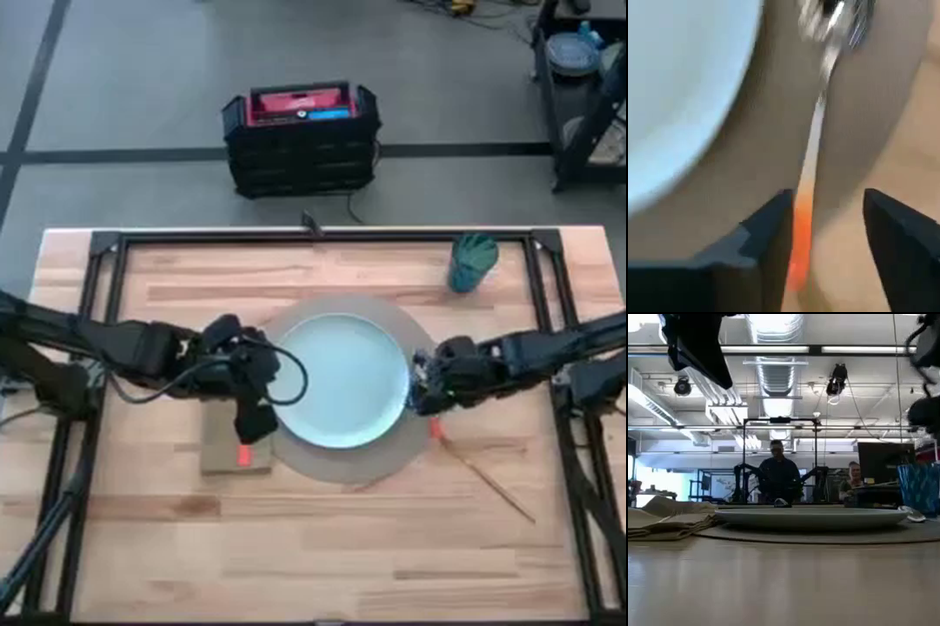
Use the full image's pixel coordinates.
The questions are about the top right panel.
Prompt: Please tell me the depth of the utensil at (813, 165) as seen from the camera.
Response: 14.7 cm

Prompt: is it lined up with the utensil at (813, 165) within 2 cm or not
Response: yep

